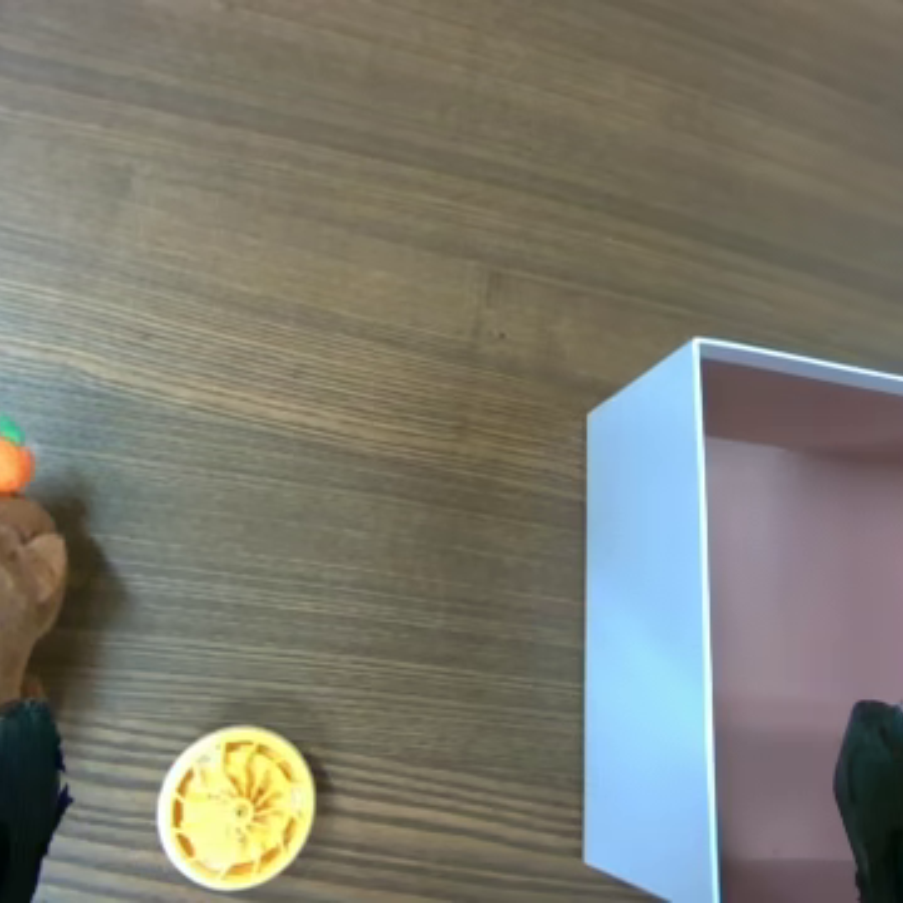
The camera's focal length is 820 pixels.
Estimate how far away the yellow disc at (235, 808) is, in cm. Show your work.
True size ≈ 5.2 cm
Edges: (156, 808), (314, 808)
Size in the image = 314 - 156 = 158 px
Depth = focal length × true size / size in the image = 820 × 5.2 / 158 = 27.0 cm
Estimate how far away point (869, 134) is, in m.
0.486
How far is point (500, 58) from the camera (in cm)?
42.3
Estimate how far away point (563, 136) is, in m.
0.421
